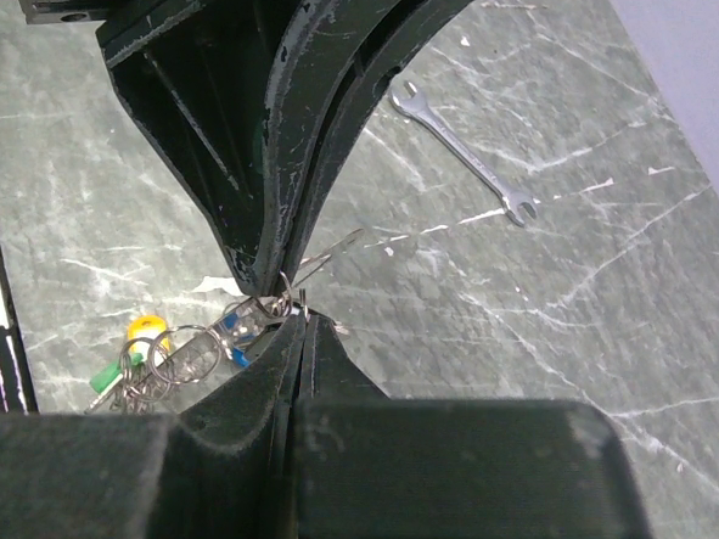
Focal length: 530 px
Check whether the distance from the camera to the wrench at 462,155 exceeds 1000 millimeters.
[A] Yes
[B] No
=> [B]
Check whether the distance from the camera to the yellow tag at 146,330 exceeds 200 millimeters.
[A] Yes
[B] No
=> [A]
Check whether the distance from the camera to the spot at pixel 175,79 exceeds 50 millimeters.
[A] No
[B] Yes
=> [B]
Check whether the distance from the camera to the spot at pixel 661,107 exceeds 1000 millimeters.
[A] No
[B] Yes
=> [A]
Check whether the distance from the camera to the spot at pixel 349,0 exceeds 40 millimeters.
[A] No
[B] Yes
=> [B]
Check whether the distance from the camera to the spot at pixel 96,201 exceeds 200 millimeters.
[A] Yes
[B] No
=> [A]
